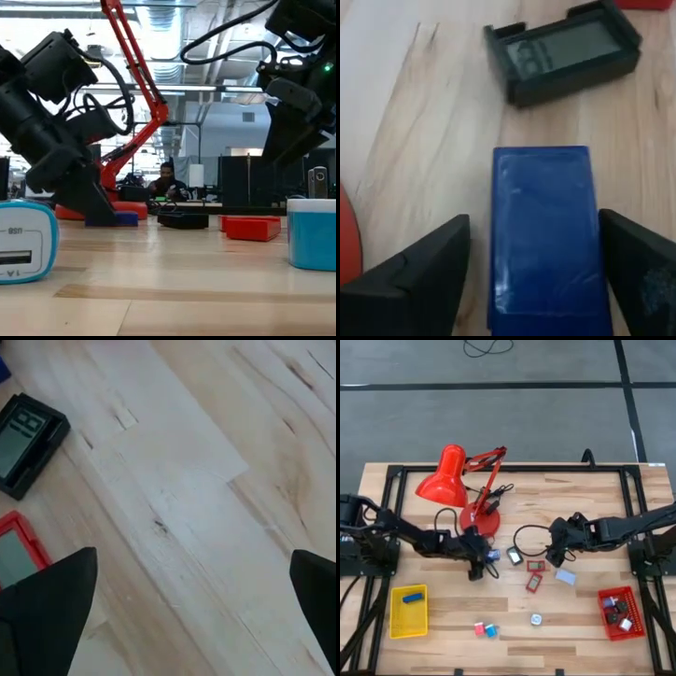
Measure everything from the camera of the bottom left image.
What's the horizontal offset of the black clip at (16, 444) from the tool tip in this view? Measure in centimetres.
left: 10.6
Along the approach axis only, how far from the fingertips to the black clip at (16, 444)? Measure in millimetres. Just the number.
97
